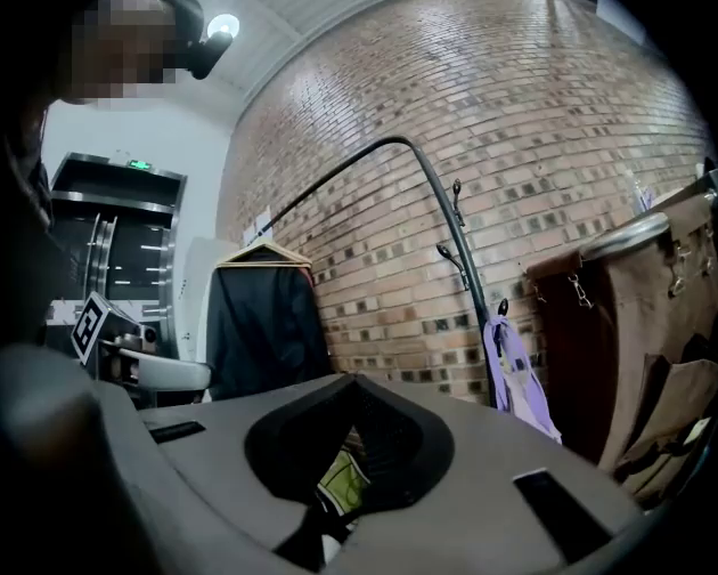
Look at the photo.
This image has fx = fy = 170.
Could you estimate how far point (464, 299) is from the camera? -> 52.6 cm
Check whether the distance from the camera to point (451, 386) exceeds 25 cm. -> Yes
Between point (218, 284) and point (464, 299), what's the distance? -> 95.9 cm
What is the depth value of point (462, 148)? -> 50.4 cm
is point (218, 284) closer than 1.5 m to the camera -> Yes
